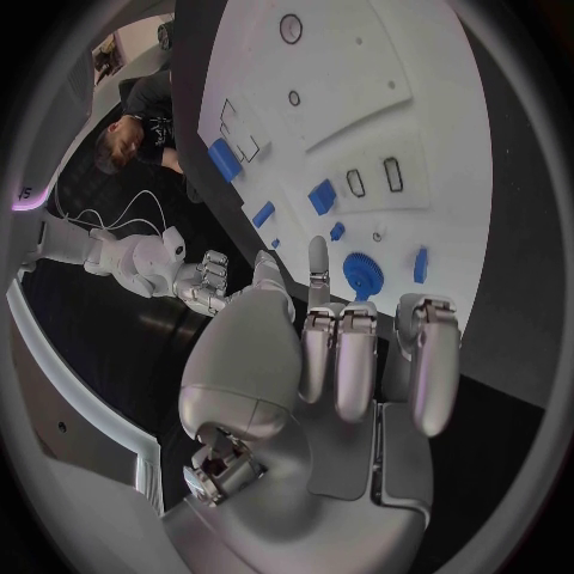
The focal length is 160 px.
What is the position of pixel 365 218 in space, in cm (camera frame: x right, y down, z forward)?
(8.1, -5.9, 15.8)

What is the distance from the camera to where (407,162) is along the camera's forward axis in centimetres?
8.7

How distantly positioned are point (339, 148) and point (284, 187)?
10.3cm

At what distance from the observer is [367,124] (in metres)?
0.095

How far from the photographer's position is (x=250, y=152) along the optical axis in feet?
0.590

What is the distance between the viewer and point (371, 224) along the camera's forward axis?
157 millimetres

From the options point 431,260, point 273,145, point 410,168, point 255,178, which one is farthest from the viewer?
point 255,178

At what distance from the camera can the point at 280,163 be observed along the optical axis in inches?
7.43

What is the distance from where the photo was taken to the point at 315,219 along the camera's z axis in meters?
0.214

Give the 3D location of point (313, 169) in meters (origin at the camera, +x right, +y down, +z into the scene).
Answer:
(0.026, -0.099, 0.154)

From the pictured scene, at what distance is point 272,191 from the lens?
221 millimetres

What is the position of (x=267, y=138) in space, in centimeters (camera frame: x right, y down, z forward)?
(-2.7, -14.6, 16.8)

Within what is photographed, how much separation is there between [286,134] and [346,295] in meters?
0.224

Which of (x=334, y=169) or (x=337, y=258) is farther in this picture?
(x=337, y=258)

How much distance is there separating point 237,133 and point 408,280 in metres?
0.258

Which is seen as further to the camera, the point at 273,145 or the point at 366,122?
the point at 273,145

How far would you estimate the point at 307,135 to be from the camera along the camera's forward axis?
0.130m

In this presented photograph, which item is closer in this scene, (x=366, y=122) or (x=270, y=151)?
(x=366, y=122)

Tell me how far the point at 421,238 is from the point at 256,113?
21.2cm

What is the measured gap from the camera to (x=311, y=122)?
118mm

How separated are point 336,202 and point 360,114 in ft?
0.271

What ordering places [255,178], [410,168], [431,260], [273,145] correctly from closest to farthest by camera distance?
[410,168] < [431,260] < [273,145] < [255,178]

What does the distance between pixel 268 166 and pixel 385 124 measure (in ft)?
0.535
